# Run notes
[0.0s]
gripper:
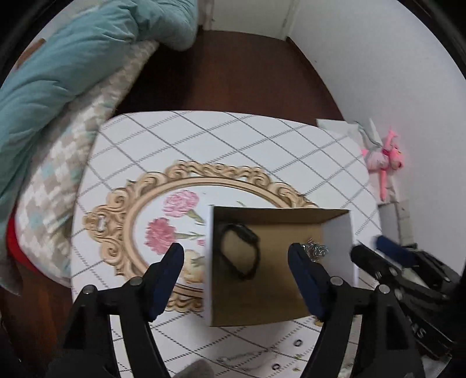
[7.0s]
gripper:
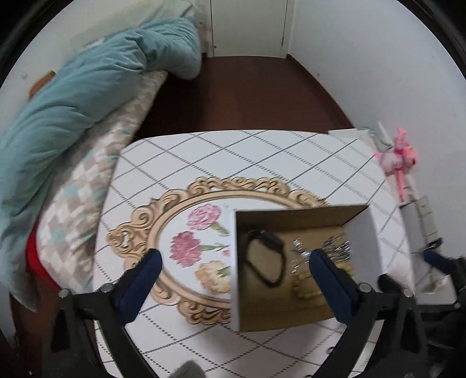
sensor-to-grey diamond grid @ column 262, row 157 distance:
295 millimeters
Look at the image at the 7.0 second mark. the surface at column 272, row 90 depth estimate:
1180 millimeters
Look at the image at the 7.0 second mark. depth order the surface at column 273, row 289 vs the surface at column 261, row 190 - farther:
The surface at column 261, row 190
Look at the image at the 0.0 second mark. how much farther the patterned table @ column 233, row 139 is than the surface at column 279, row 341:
90 millimeters
